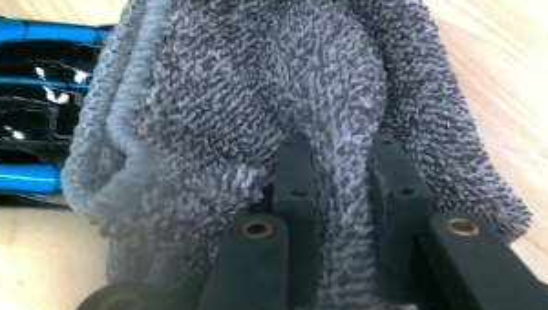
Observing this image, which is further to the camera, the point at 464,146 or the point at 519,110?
the point at 519,110

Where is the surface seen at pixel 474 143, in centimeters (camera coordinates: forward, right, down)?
(8.9, 4.6, -0.3)

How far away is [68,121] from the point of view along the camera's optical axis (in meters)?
0.125

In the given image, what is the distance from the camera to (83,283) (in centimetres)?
14.0

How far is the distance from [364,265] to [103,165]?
5.7 cm

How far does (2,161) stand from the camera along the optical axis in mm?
128

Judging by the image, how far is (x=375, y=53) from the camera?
0.095 metres

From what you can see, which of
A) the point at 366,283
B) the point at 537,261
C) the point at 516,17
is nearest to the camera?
the point at 366,283

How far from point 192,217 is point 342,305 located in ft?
0.114

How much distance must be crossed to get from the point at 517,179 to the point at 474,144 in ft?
0.249

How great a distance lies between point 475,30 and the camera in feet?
0.551

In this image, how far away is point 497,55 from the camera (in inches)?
6.45

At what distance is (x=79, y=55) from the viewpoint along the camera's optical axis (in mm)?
134

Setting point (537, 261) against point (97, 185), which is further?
point (537, 261)

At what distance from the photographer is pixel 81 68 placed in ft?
0.429

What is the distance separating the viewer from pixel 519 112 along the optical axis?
0.510 ft

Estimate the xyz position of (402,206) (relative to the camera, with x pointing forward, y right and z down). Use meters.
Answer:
(0.070, 0.023, 0.009)

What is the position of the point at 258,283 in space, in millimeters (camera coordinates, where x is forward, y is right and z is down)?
(55, -2, 18)

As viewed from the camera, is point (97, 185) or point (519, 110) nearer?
point (97, 185)

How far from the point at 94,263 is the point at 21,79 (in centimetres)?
6.5

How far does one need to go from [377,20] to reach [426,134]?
0.100 feet

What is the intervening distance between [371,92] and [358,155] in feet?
0.054

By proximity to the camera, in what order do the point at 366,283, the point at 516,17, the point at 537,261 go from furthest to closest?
the point at 516,17, the point at 537,261, the point at 366,283
